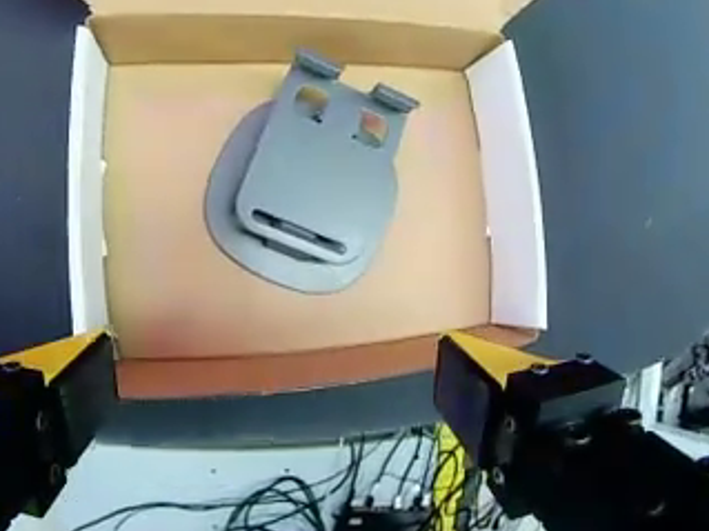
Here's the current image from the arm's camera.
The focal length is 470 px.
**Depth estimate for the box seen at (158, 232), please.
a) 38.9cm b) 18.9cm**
b

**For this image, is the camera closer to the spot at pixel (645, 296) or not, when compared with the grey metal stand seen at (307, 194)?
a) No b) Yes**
a

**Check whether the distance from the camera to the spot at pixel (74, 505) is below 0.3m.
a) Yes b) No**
b

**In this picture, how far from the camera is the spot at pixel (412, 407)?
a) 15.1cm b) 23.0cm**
b

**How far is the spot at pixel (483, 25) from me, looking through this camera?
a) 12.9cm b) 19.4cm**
b

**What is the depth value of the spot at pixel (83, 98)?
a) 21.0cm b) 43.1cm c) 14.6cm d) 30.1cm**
c

